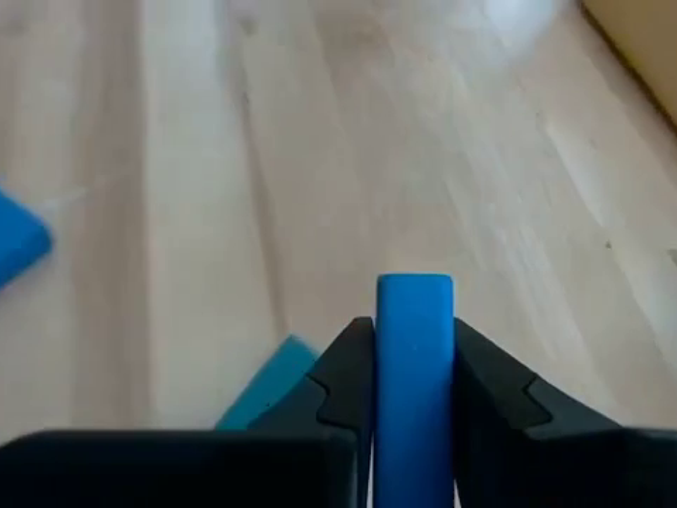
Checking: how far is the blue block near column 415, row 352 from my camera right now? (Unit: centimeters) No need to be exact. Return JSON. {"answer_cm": 8}
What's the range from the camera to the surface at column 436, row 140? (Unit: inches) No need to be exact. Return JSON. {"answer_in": 10}
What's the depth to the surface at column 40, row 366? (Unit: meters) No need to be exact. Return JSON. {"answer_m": 0.14}
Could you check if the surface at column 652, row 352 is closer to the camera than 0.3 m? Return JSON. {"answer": true}
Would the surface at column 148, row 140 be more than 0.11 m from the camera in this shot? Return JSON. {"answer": true}
